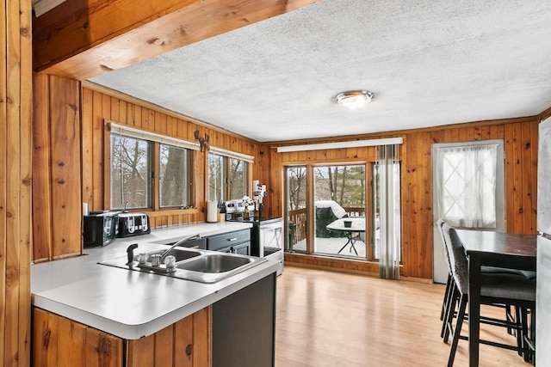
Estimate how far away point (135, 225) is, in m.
2.658
